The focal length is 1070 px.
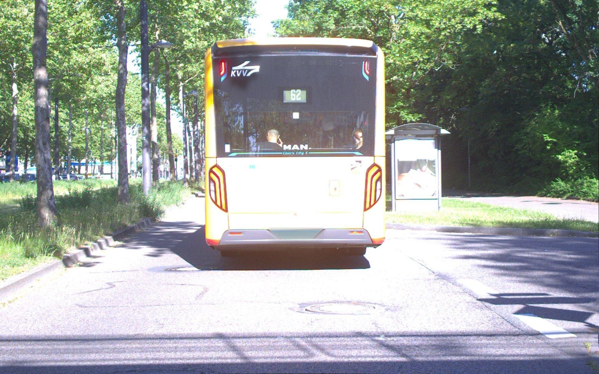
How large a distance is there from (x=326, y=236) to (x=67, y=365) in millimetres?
6485

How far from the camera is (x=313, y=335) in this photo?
9665 millimetres

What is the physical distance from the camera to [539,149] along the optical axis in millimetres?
48550

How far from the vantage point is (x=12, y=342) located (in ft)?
30.5

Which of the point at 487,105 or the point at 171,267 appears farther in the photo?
the point at 487,105

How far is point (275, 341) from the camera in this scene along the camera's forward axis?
9.39m

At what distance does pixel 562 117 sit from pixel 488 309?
32.1m

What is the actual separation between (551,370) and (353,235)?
6544 millimetres

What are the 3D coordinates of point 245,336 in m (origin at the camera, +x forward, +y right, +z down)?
(9.66, -0.47, 1.37)

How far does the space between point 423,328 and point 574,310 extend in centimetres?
199

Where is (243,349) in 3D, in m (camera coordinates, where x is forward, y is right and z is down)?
(8.96, -0.45, 1.38)

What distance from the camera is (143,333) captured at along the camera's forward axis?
9.73 meters

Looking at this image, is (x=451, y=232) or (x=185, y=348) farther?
(x=451, y=232)

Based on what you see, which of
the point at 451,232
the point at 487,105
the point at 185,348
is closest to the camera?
the point at 185,348

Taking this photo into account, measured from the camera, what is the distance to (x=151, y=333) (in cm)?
982

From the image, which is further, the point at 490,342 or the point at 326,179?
the point at 326,179

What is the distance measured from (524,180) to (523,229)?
94.9 feet

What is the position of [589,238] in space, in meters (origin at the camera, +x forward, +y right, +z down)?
(21.69, 5.93, 1.12)

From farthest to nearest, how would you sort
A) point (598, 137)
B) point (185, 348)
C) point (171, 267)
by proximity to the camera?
point (598, 137), point (171, 267), point (185, 348)

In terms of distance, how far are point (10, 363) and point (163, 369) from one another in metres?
1.29

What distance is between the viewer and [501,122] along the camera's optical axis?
48892 millimetres

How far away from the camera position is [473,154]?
6384cm

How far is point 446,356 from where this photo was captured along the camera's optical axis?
8613 mm
